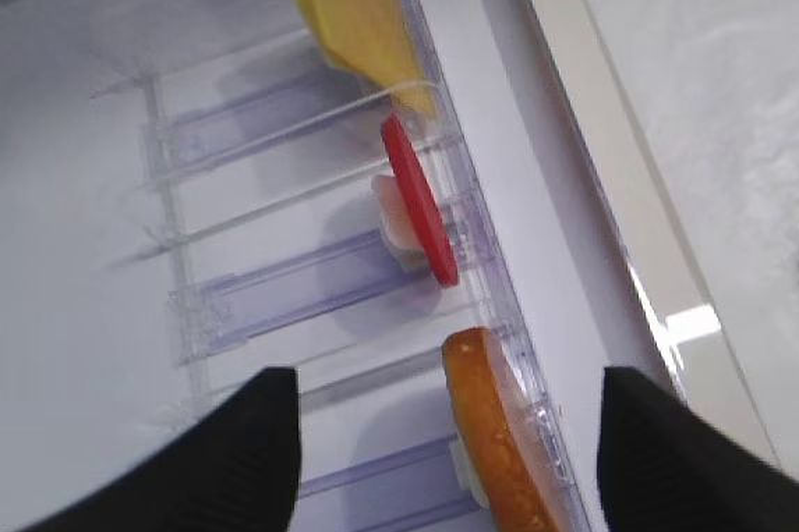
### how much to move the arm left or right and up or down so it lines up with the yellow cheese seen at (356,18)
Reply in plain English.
Adjust 43 mm left and 57 mm up.

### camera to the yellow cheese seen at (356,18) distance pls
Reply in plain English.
Close to 335 mm.

